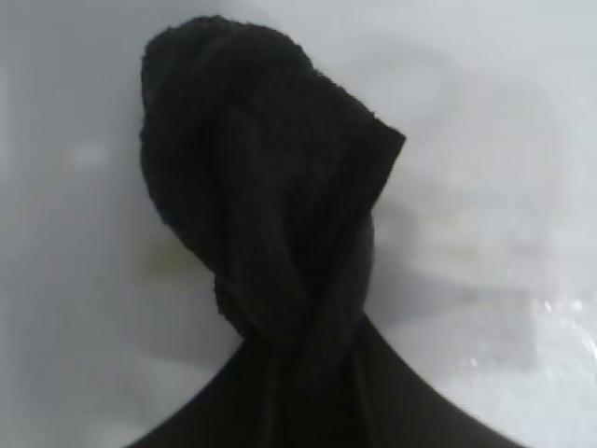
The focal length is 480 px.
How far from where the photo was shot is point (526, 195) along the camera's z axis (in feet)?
0.417

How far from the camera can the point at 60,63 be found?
0.439 ft

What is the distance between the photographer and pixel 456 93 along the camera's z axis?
12.8 centimetres

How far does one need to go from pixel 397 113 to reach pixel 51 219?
0.100m

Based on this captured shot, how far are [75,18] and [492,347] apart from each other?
14.6cm

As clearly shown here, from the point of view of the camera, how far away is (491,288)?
131 millimetres

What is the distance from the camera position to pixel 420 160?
0.422 feet

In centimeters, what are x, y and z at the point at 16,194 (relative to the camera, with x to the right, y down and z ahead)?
(-7.9, -0.5, 13.4)

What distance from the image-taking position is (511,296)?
131 millimetres

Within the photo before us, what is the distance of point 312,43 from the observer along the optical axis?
13.0 centimetres

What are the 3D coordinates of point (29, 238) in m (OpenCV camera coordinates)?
(-0.076, 0.007, 0.135)

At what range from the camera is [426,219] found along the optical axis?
130 mm

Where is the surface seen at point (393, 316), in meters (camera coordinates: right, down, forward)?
(0.025, 0.028, 0.132)

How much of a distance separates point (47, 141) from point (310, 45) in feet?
0.253

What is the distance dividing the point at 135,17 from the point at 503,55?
100 mm

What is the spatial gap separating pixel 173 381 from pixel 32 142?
0.077m

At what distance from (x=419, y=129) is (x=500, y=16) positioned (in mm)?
37

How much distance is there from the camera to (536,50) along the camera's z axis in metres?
0.128
